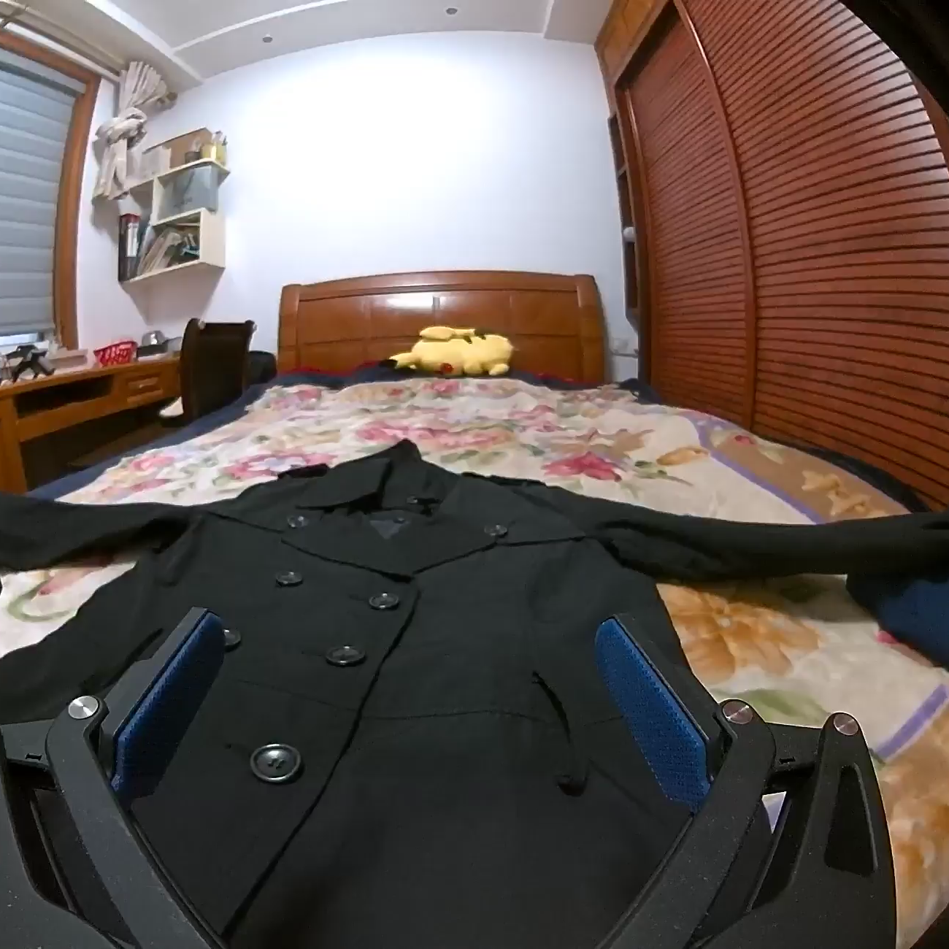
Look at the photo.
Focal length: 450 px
**What size is the yellow plush toy at (448, 350) along its longest edge (m)?**
0.37

**Which is farther out, the yellow plush toy at (448, 350) or the large black fabric garment at (472, 792)?**
yellow plush toy

**How far is the wooden headboard at (339, 324) away from the large black fabric garment at (472, 792) (m)?**
1.93

